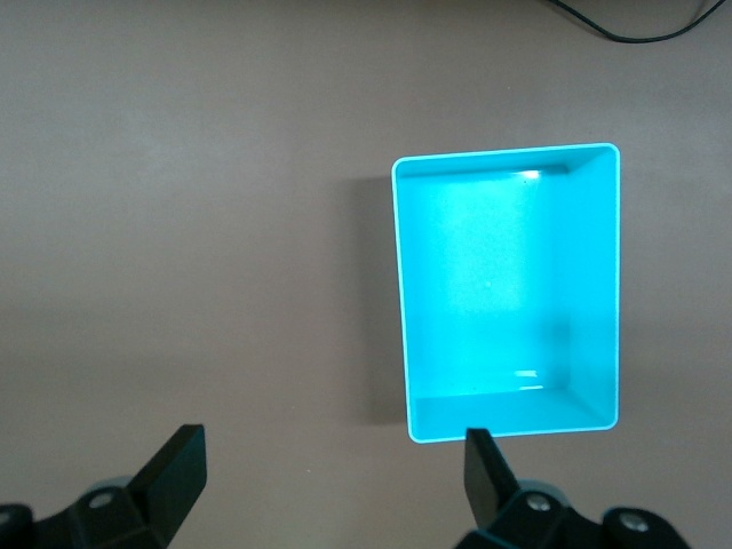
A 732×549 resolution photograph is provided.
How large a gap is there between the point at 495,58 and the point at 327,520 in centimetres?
66.4

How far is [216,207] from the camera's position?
57.2 centimetres

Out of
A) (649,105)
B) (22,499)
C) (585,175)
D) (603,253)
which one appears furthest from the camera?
(22,499)

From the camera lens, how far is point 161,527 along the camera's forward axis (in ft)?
0.387

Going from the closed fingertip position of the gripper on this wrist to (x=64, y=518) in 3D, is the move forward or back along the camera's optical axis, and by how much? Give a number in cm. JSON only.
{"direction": "back", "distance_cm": 6.3}

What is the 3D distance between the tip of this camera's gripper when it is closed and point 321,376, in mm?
448

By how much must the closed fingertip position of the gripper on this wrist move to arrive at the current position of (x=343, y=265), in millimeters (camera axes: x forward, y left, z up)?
(418, 22, 73)

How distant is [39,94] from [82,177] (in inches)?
4.45

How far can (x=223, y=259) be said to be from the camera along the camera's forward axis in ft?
1.907

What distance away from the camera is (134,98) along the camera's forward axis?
21.82 inches

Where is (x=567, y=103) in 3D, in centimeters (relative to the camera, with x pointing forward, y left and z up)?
(55.4, -25.1, 21.8)

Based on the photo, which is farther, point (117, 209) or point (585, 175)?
point (117, 209)

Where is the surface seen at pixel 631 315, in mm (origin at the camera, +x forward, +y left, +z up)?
(590, -353, -52)

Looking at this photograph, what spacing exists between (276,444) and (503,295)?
0.373m

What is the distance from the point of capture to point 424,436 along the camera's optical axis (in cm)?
51.2

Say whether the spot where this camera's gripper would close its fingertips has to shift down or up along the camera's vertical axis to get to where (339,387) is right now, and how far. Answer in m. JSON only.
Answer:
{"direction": "down", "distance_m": 0.092}

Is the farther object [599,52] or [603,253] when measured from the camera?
[599,52]

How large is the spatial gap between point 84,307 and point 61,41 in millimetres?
336

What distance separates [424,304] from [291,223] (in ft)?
0.672

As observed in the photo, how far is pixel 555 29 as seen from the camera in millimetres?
543

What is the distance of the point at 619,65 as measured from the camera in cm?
54.8

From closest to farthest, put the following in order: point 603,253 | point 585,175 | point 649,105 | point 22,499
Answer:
point 603,253 < point 585,175 < point 649,105 < point 22,499

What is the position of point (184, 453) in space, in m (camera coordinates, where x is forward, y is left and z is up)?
(0.133, 0.056, -0.054)

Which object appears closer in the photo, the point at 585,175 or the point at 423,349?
the point at 585,175

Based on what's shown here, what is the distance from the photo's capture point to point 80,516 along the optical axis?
100 mm

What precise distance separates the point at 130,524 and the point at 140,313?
1.819 feet

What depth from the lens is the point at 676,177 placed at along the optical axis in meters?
0.566
